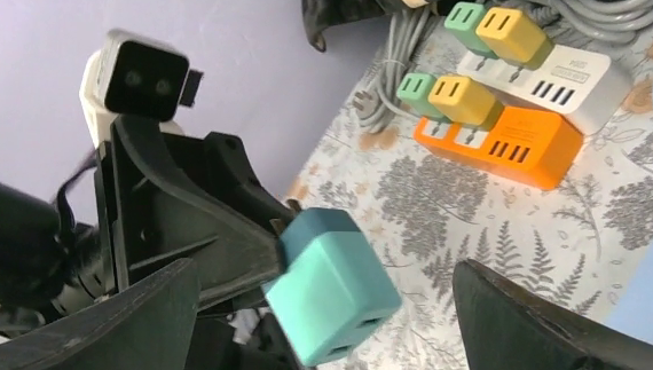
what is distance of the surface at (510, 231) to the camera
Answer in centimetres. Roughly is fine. 38 centimetres
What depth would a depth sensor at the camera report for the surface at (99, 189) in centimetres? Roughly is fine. 25 centimetres
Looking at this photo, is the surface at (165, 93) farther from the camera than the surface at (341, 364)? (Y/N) N
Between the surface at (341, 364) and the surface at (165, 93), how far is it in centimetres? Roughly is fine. 30 centimetres
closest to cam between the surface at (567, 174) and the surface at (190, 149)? The surface at (190, 149)
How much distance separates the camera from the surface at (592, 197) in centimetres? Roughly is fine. 33 centimetres
